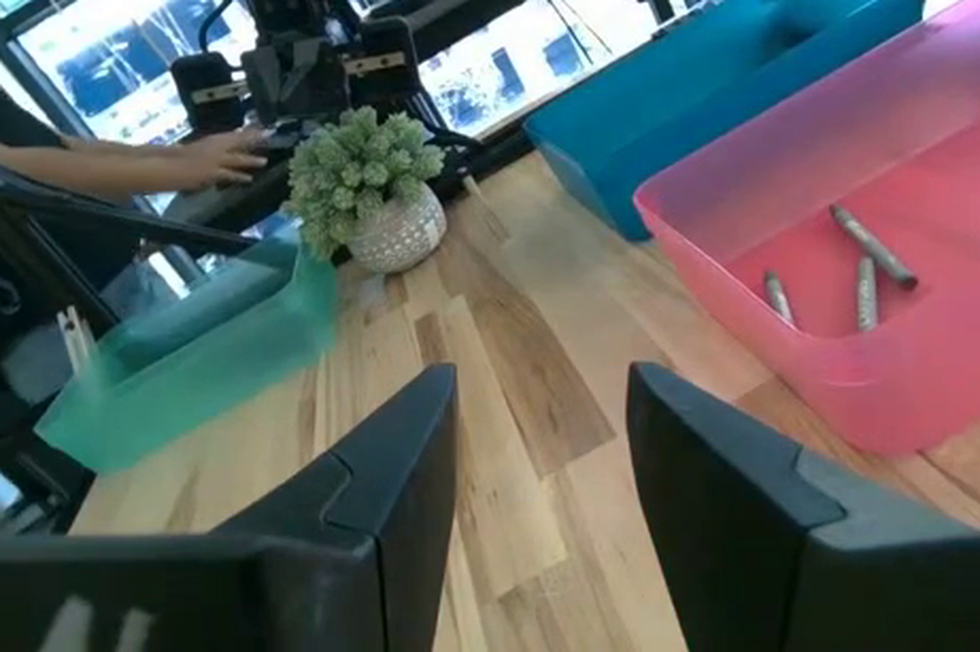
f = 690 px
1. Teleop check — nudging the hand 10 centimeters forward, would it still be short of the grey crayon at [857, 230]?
yes
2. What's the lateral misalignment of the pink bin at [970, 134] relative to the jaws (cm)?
right 26.6 centimeters
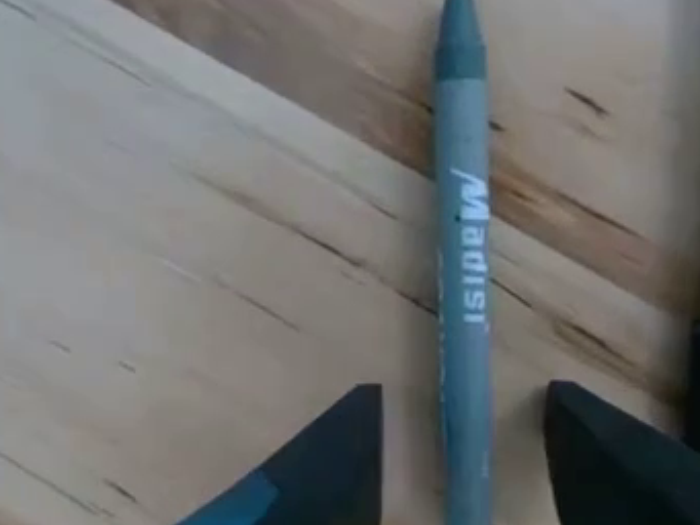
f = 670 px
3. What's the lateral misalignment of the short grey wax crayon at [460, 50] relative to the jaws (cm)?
left 0.4 centimeters
